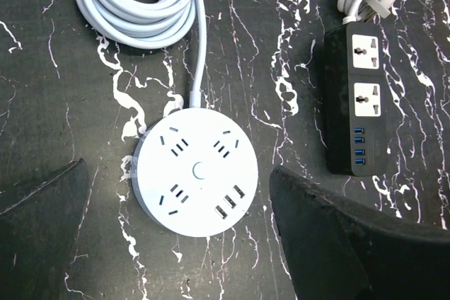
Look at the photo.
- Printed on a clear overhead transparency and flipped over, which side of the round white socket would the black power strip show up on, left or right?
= left
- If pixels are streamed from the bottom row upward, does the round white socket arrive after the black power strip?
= no
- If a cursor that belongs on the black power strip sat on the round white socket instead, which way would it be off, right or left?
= left
